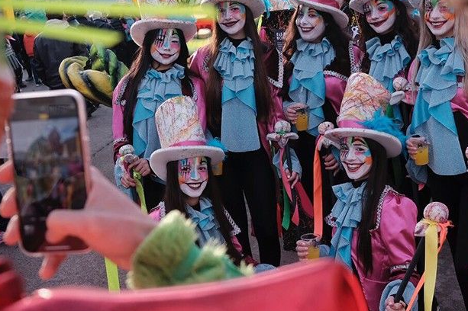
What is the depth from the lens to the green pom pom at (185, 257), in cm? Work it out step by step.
Opposite edges: (127, 283), (252, 268)
Physical size across the line of sight ≈ 22.8 cm
Size in pixels = √((252 - 127)² + (283 - 268)²) = 126 px
Focal length ≈ 670 px
Depth = focal length × physical size / size in pixels = 670 × 22.8 / 126 = 121.2 cm
